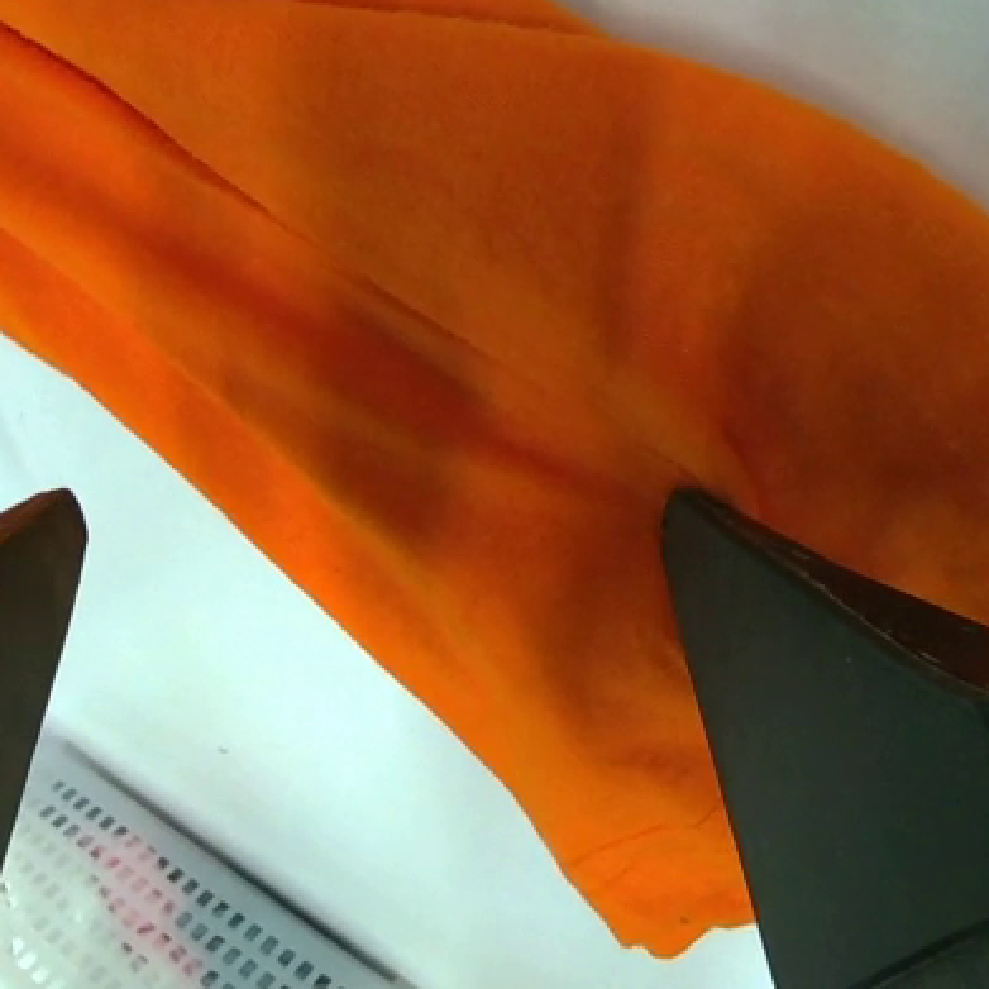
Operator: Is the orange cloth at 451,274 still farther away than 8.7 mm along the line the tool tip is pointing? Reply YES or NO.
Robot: YES
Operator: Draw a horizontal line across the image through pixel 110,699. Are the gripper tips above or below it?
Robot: above
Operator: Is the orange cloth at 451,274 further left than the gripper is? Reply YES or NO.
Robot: NO
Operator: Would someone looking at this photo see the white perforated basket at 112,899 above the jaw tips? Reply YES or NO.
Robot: NO
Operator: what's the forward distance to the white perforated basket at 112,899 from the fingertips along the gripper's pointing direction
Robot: ~0.032 m
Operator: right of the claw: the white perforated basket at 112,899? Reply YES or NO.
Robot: NO
